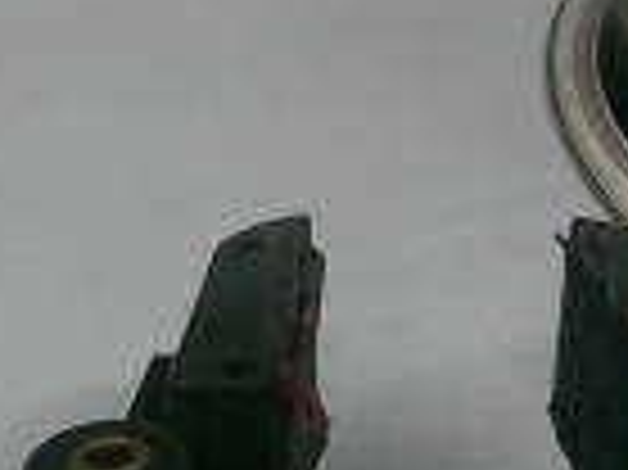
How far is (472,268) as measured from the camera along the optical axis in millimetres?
155

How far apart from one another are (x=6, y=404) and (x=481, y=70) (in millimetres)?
107

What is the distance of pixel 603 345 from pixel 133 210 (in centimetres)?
9.5

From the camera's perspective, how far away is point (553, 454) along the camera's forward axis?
0.132 m

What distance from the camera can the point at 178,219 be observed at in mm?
162

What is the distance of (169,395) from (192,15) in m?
0.141

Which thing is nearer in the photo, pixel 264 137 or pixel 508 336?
pixel 508 336

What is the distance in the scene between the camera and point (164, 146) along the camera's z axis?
0.571 ft

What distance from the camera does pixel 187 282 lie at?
153mm

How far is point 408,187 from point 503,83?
3.5 cm

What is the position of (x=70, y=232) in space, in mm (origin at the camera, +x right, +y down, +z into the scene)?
(-39, 0, 160)

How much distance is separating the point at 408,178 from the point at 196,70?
0.158 feet

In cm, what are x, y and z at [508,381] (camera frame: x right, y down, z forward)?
(2.8, 2.1, 14.0)

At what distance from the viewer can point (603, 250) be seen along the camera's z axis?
3.64 inches

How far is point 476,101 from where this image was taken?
0.601 feet

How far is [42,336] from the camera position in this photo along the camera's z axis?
14.6cm

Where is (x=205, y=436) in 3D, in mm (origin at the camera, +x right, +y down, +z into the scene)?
(-8, 15, 72)

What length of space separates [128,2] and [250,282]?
0.132 m

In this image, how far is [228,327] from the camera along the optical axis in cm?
7.9
